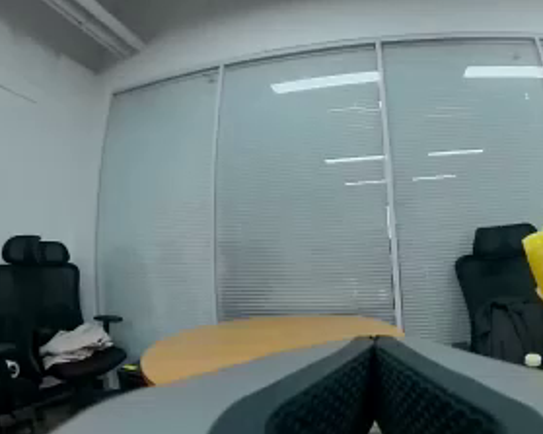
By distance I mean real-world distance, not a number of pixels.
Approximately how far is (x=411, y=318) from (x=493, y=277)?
0.471 meters

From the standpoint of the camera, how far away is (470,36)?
1310 millimetres

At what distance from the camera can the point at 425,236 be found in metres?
1.360

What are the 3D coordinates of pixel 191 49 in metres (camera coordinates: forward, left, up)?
(2.092, 0.656, 1.221)

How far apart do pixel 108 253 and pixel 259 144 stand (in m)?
1.401

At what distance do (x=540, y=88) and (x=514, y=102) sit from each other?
21.6 centimetres

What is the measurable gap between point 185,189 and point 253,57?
968 mm

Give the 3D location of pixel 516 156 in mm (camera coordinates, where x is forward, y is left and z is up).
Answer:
(1184, -1294, 325)

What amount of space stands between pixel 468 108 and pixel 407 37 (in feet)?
1.940

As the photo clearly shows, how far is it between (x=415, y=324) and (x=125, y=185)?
83.44 inches

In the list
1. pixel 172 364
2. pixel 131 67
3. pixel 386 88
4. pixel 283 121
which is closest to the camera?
pixel 172 364

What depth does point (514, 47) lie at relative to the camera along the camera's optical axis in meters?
1.205

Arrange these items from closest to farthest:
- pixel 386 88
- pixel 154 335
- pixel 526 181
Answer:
pixel 526 181 < pixel 386 88 < pixel 154 335

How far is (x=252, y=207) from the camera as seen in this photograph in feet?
5.805

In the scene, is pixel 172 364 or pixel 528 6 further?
pixel 528 6

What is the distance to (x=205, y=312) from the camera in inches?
72.77

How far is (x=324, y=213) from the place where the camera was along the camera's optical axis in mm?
1593

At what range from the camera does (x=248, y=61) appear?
1.878 metres

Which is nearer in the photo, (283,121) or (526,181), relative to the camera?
(526,181)

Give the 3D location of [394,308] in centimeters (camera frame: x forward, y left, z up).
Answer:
(140.2, -61.0, -49.1)

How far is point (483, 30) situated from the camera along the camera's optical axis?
4.228 feet

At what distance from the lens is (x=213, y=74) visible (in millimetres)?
1995

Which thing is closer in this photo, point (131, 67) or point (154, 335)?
point (154, 335)
